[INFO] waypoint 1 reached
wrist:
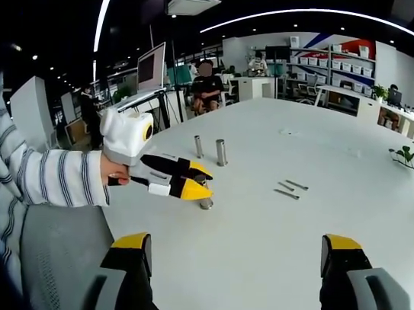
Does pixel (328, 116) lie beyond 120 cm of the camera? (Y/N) N
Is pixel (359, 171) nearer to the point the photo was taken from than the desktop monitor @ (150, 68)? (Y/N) Y
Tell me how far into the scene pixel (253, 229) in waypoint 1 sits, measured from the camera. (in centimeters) 22.7 cm
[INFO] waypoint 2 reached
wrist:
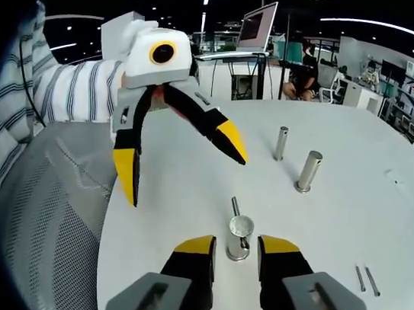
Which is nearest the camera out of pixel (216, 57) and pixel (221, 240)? pixel (221, 240)
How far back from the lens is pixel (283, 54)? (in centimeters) 141.4 cm
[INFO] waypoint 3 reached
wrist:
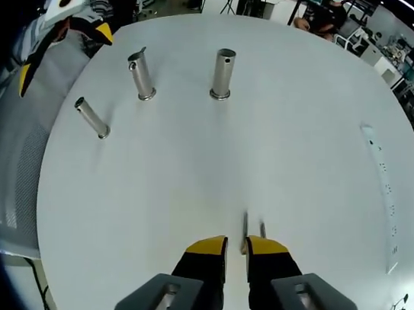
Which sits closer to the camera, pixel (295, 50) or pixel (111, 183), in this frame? pixel (111, 183)
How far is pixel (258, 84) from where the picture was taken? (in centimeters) 21.3 cm
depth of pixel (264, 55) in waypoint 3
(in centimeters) 25.1 cm
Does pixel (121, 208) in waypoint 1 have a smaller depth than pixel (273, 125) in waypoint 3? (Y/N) N
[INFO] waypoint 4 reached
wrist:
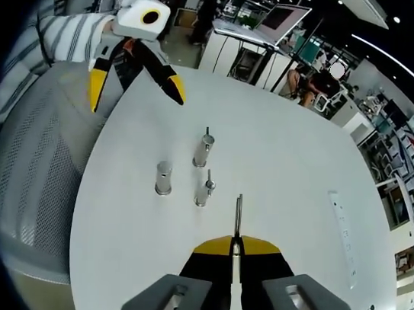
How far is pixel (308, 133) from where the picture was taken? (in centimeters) 49.3 cm
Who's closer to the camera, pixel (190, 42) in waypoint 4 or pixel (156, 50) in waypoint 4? pixel (156, 50) in waypoint 4
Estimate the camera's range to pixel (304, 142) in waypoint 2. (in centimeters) 31.2 cm
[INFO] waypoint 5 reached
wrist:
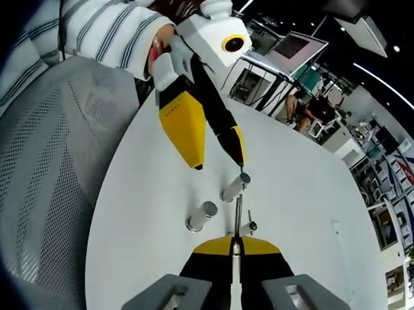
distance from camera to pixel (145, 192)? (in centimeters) 22.7 cm
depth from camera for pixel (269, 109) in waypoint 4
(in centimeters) 49.6 cm
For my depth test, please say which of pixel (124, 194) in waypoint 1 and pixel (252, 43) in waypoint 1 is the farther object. pixel (252, 43) in waypoint 1
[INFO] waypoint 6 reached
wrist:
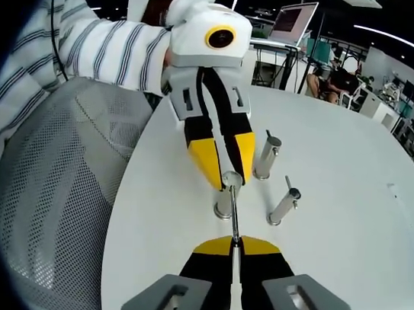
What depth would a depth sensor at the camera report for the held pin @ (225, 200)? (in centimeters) 15.7 cm
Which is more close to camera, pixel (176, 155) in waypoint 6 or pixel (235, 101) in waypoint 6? pixel (235, 101) in waypoint 6
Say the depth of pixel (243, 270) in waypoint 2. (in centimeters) 13.2 cm
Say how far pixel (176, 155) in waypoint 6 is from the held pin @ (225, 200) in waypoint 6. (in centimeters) 12.7 cm
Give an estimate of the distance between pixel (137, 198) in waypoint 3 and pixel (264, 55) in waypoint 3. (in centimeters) 30.7 cm
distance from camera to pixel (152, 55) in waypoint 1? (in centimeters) 72.1 cm
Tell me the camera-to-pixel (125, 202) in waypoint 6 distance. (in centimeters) 18.9 cm
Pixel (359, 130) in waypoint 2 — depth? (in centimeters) 36.4 cm
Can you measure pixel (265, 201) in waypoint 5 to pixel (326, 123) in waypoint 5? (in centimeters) 243.7 cm
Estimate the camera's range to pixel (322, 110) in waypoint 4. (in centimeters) 190.7 cm
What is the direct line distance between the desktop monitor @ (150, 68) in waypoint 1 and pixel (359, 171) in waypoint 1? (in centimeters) 99.9 cm
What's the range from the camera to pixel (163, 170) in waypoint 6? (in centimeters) 23.1 cm
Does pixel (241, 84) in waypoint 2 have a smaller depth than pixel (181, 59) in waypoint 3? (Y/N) N
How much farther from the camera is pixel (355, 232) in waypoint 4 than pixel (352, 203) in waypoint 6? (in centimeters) 10.3 cm
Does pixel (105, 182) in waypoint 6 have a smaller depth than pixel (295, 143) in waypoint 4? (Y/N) Y
